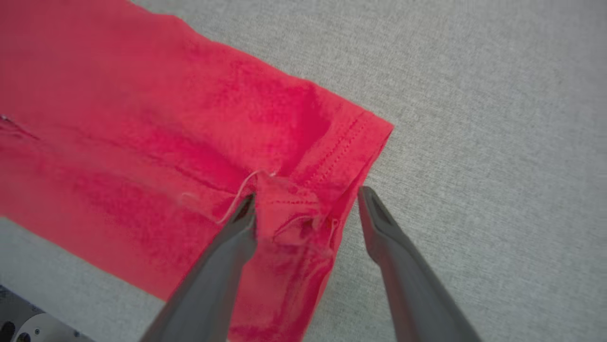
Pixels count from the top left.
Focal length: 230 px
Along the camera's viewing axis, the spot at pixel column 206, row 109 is 12.8 centimeters out.
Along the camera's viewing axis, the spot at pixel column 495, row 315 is 11.8 centimeters out.
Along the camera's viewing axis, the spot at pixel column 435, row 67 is 13.6 centimeters out.
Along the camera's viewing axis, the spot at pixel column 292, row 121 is 12.8 centimeters out.
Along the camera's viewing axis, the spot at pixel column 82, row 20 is 13.5 centimeters out.
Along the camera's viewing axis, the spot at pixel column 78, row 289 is 13.0 centimeters out.
